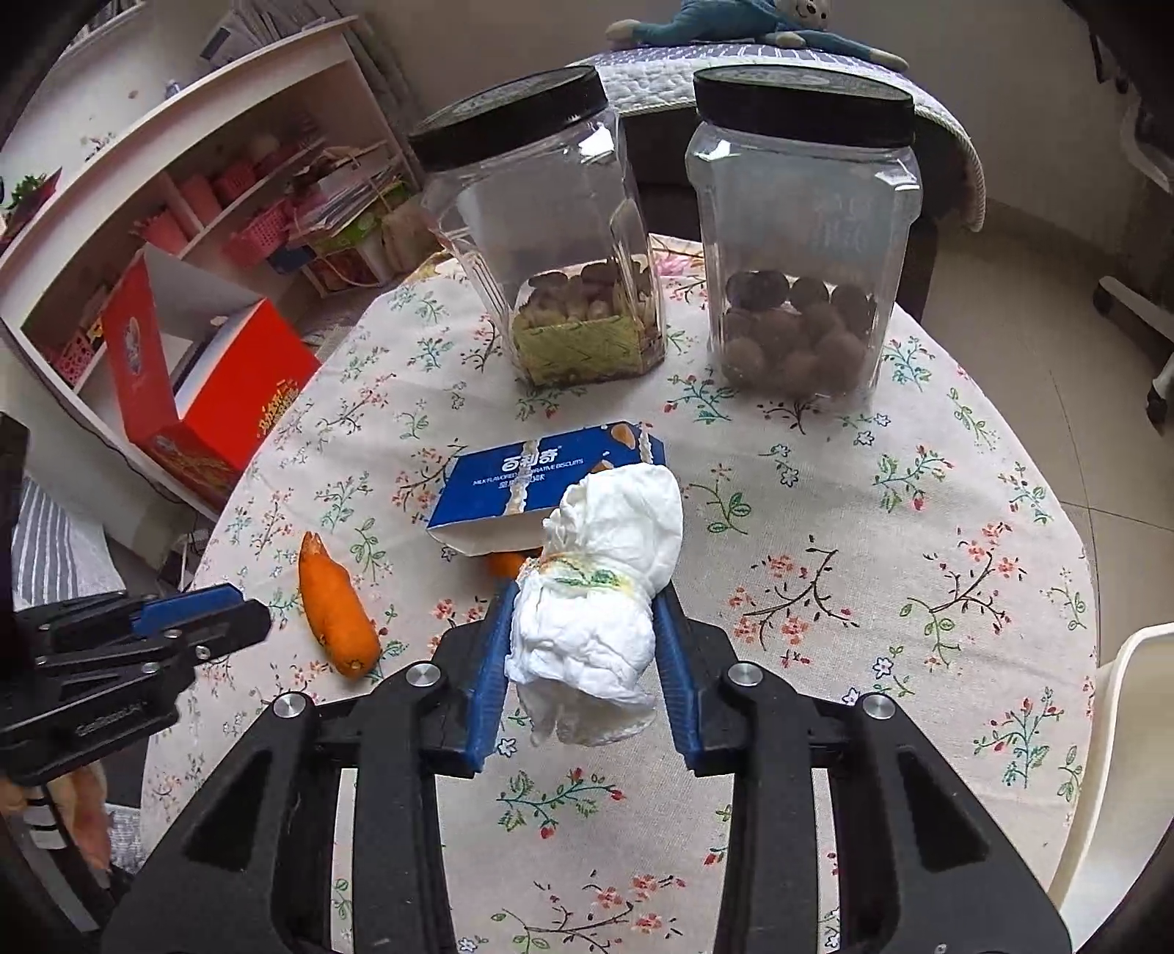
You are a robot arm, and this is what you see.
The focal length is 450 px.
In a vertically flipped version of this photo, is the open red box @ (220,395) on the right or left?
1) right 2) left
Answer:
2)
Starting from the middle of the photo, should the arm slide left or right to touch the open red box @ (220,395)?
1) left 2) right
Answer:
1)
